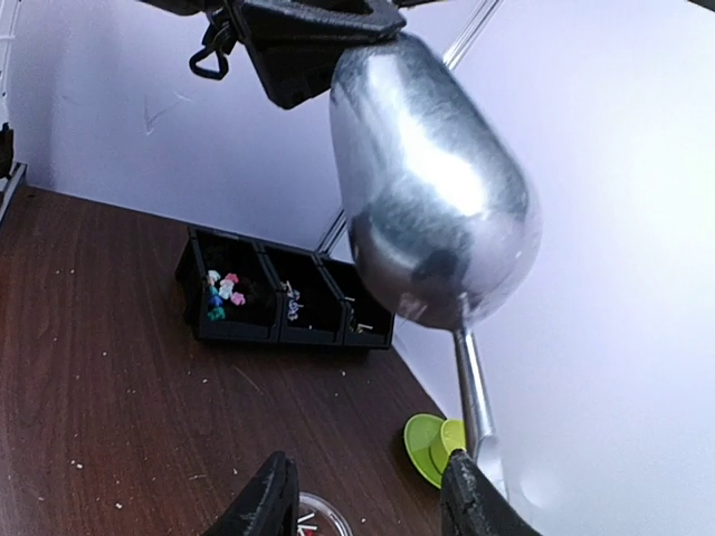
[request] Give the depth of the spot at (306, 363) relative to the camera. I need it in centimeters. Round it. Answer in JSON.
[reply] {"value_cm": 56}
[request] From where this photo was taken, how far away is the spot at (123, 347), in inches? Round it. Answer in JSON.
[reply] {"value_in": 15}
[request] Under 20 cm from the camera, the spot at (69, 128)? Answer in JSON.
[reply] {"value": false}
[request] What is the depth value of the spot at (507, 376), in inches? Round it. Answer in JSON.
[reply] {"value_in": 24}
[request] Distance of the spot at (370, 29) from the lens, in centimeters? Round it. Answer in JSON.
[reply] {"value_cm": 12}
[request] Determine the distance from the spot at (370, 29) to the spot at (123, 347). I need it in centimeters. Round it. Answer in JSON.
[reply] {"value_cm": 42}
